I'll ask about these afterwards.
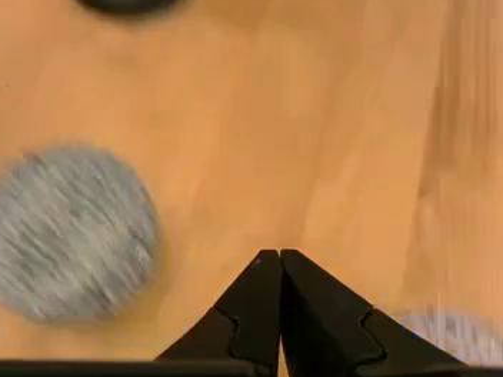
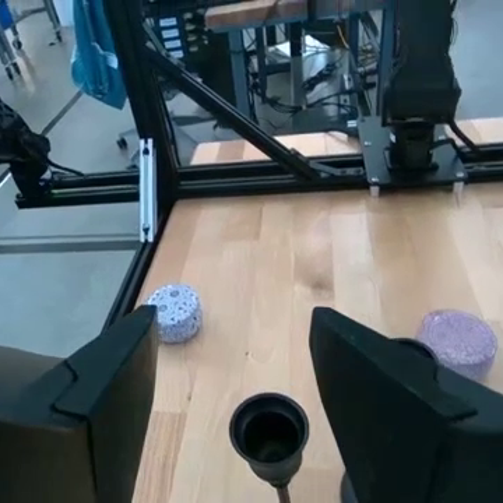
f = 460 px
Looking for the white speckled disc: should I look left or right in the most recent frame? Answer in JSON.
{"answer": "left"}
